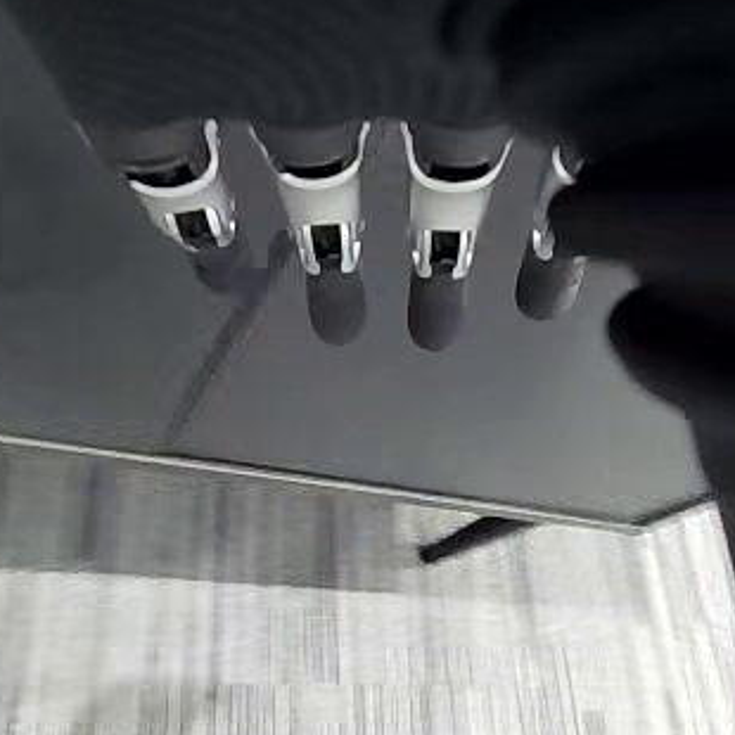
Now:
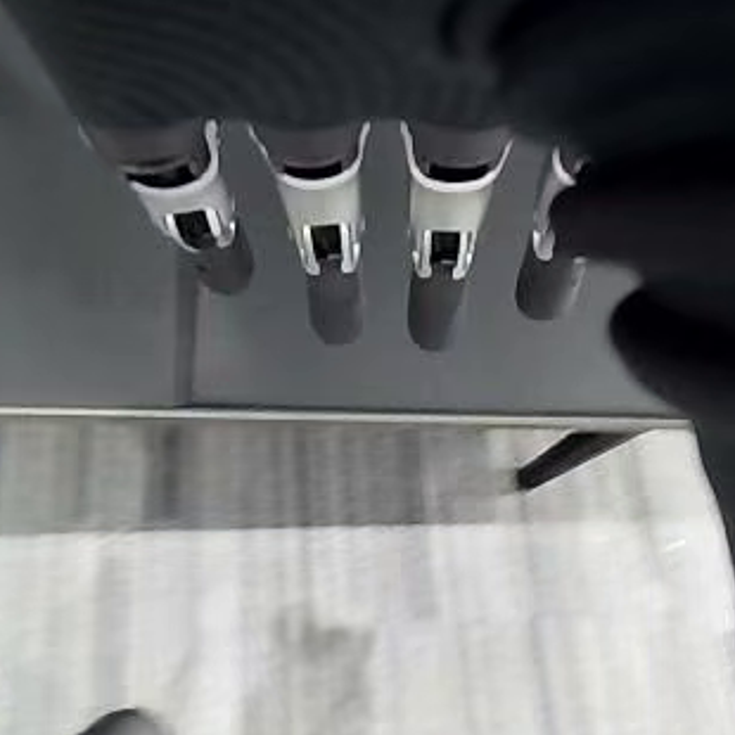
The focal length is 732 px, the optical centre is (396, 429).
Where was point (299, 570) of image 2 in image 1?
[210, 623]
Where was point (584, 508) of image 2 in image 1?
[476, 587]
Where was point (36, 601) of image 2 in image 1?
out of view
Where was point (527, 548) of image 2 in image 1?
[424, 620]
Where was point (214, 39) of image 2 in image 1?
on the gripper
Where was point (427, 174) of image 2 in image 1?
on the gripper
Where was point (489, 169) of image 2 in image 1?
on the gripper
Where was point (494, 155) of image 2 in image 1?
on the gripper
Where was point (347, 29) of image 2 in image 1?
on the gripper
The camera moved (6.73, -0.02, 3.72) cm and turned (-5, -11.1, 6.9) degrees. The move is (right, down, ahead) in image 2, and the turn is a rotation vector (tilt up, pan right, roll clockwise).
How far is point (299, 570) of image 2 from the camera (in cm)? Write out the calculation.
Same point in image 1: (210, 623)
Lens distortion: small
With the camera's turn undone = (210, 623) rotated by (5, 11.1, -6.9) degrees = (377, 563)
Disparity in x = 377 − 299 = 78 px
Pixels from centre = 377 − 396 = -19 px
Depth = (focal length × move right − pixels from centre × move ahead) / disparity = (732 × 6.73 − (-19) × 3.72) / 78 = (4926.36 − (-70.68)) / 78 = 4997.04 / 78 = 64.1 cm
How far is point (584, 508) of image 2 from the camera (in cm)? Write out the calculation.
Same point in image 1: (476, 587)
Lens distortion: small
With the camera's turn undone = (476, 587) rotated by (5, 11.1, -6.9) degrees = (637, 507)
Disparity in x = 637 − 584 = 53 px
Pixels from centre = 637 − 396 = 241 px
Depth = (focal length × move right − pixels from centre × move ahead) / disparity = (732 × 6.73 − 241 × 3.72) / 53 = (4926.36 − 896.52) / 53 = 4029.84 / 53 = 76.0 cm
